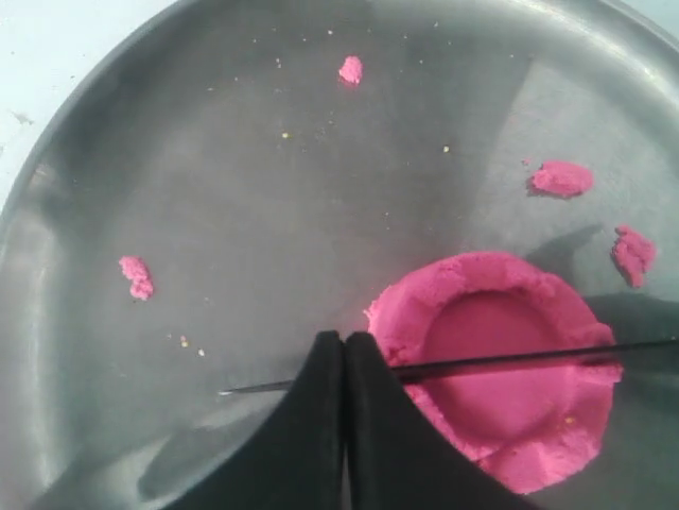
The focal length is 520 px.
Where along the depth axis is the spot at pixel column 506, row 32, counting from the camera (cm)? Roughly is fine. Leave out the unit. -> 20
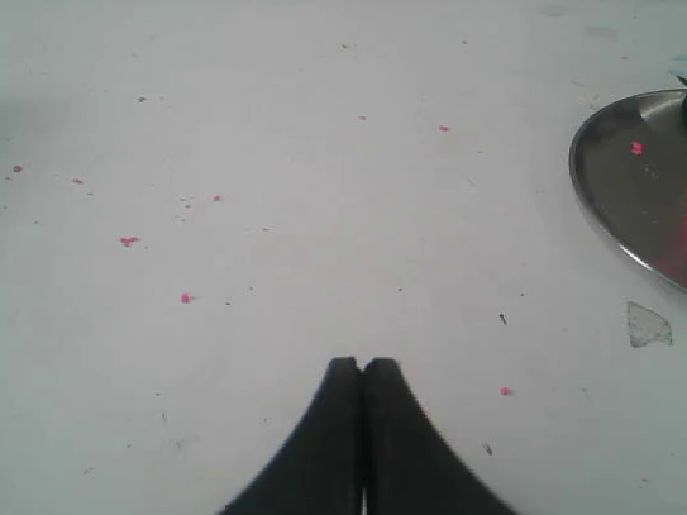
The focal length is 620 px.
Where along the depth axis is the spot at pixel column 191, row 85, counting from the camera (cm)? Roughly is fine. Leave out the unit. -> 51
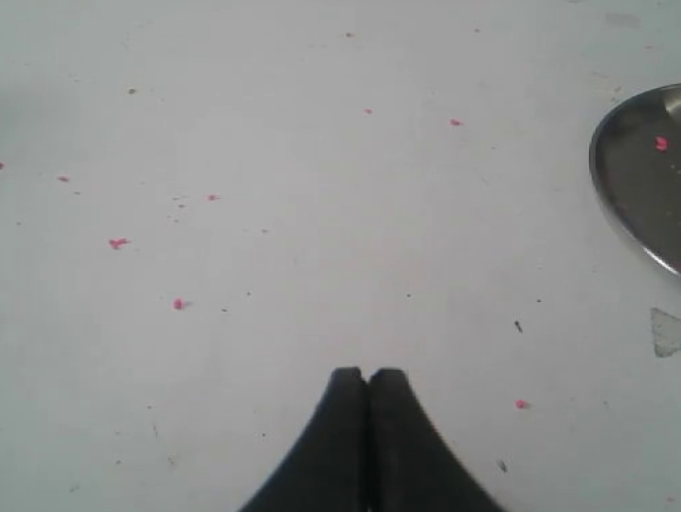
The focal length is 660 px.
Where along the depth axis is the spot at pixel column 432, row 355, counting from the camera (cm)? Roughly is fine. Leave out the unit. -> 31
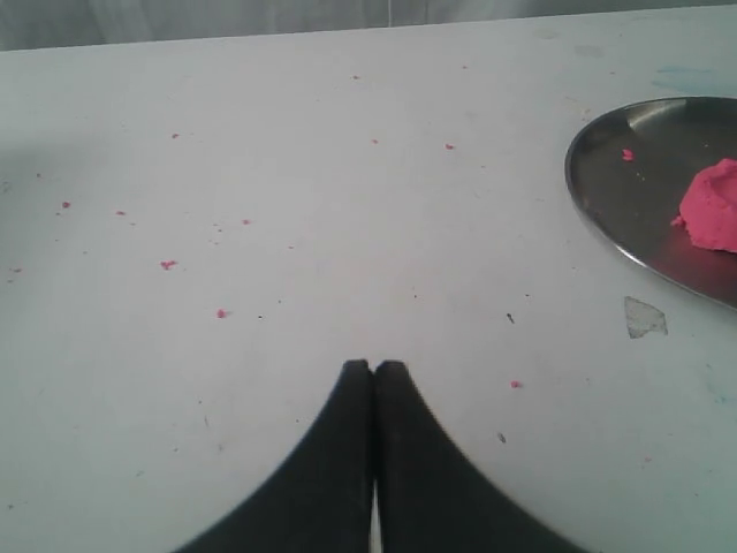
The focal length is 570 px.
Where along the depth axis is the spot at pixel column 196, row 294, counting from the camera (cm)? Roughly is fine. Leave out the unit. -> 35
